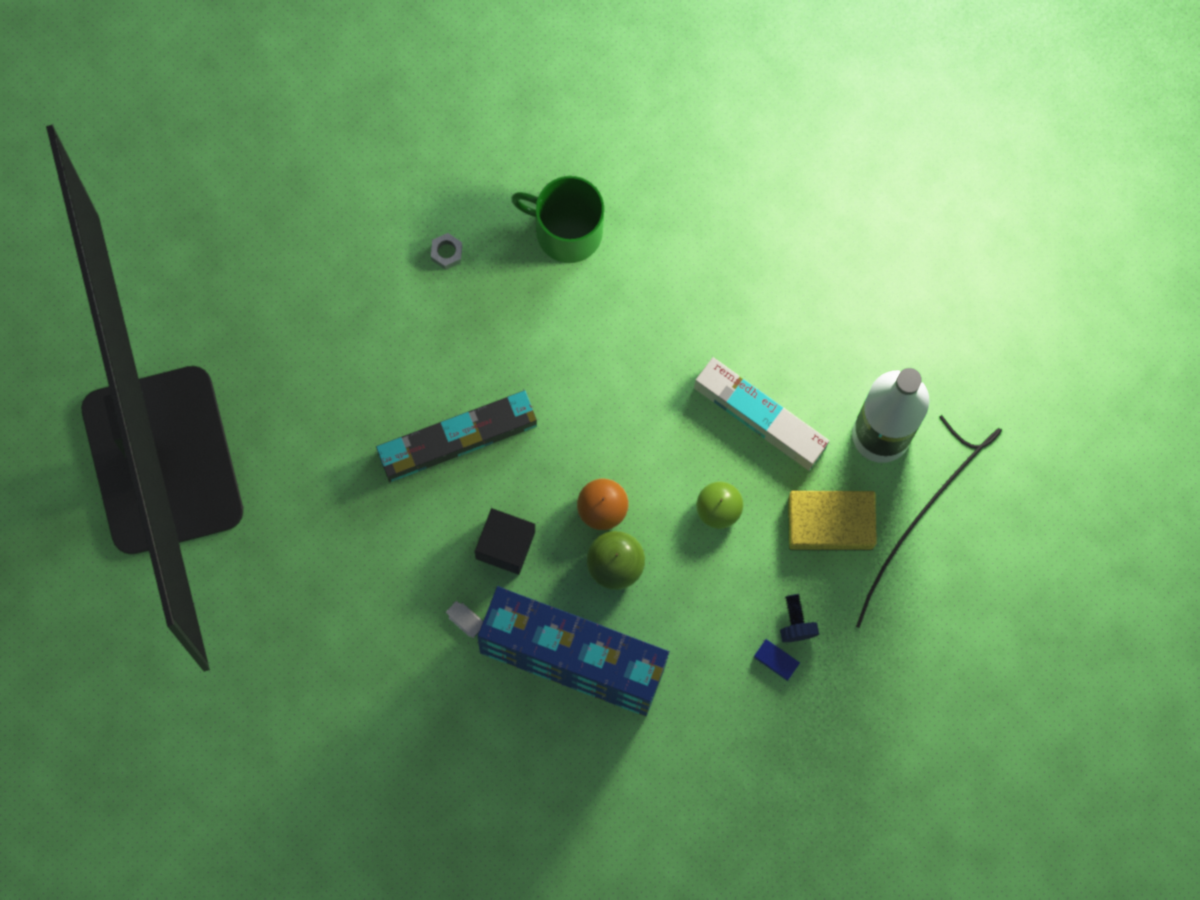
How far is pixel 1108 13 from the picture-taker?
13.112 feet

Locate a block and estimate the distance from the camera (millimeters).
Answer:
(776, 659), 3794 millimeters

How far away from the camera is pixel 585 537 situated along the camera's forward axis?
3.837 metres

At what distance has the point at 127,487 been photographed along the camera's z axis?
3.830m

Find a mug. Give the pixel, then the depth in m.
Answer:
(566, 218), 3.920 m

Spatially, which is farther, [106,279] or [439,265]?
[439,265]

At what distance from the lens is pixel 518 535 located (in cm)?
377.6

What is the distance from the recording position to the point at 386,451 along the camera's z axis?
12.520 feet

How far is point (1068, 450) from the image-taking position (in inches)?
152.45

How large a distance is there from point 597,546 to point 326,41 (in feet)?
2.535

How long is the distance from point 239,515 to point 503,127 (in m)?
0.616

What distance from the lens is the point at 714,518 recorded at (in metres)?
3.798

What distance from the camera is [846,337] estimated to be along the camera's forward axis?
12.788ft

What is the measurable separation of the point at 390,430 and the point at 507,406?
157 mm

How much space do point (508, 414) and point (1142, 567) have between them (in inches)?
32.68

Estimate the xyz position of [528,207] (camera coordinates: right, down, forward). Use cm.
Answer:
(-9.2, -31.3, 389.6)

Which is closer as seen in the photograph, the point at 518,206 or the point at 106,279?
the point at 106,279

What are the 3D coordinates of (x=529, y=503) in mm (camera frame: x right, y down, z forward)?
(-90, 68, 3845)
